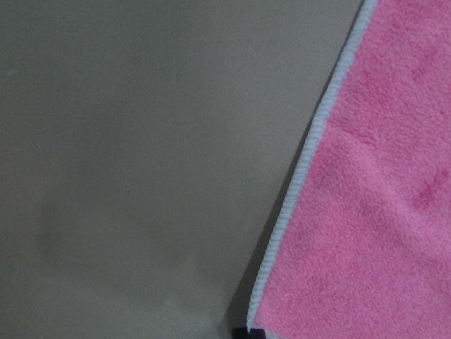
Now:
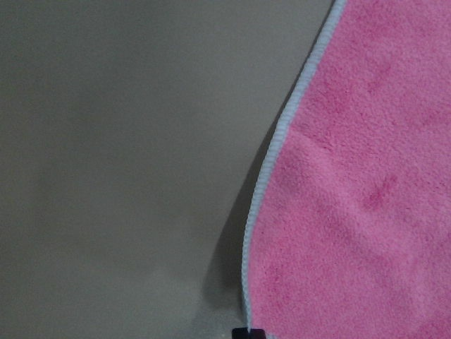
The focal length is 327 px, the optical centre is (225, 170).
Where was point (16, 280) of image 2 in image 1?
[35, 300]
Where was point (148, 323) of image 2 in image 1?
out of view
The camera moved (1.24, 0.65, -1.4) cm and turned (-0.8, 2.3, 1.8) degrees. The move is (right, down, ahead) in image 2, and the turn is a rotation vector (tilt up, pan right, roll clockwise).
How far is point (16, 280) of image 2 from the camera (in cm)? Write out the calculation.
In image 1: (35, 300)
Lens distortion: small
Corrected for the turn = (35, 300) rotated by (0.8, -2.3, -1.8) degrees = (22, 304)
Parallax in y = 304 − 280 = 24 px
Pixels from centre = 304 − 170 = 134 px
Depth = (focal length × move down − pixels from centre × move ahead) ÷ parallax = (327 × 0.65 − 134 × (-1.4)) ÷ 24 = (212.55 − (-187.6)) ÷ 24 = 400.15 ÷ 24 = 16.7 cm
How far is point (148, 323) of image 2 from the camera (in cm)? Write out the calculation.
In image 1: out of view, so can't triangulate
Depth ≈ 18.0 cm
